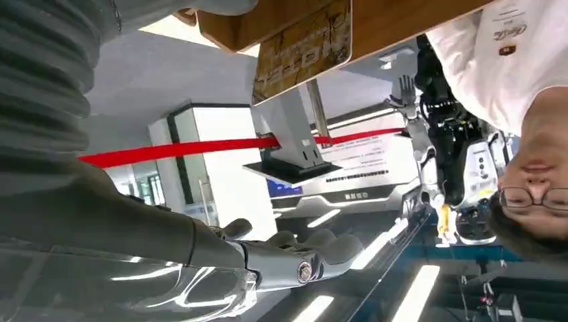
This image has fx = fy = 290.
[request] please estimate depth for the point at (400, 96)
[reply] ~1864 mm.
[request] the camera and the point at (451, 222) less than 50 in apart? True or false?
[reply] False.
